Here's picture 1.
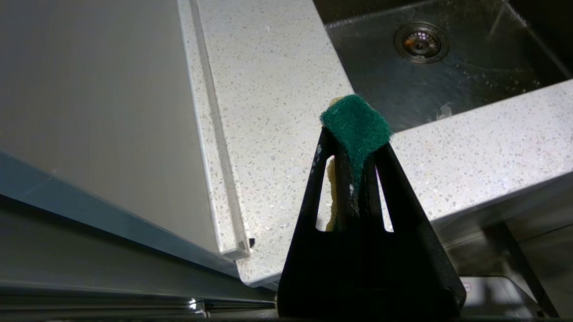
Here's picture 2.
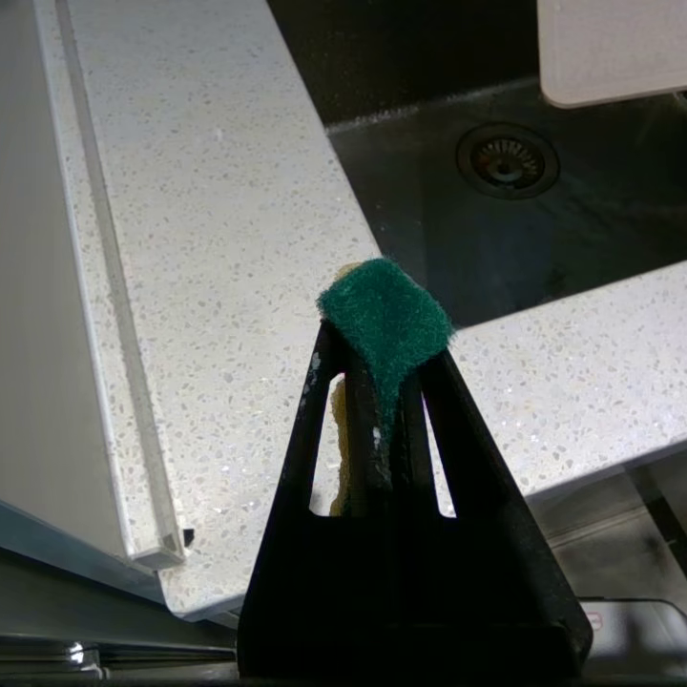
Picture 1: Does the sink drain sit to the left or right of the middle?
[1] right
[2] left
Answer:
1
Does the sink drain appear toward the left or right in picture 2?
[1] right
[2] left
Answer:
1
